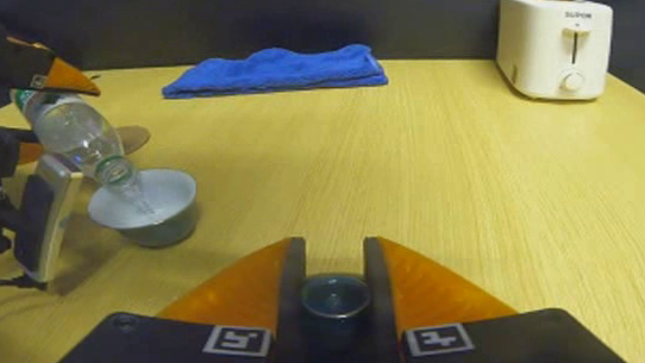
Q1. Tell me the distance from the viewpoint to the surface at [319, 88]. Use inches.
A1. 21.6 inches

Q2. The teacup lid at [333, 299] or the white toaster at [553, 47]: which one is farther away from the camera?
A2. the white toaster

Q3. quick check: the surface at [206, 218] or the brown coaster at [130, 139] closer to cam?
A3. the surface at [206, 218]

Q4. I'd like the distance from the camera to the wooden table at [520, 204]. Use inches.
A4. 11.0 inches

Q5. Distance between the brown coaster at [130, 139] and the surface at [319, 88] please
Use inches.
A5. 11.2 inches

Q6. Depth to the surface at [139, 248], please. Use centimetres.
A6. 27.0 centimetres

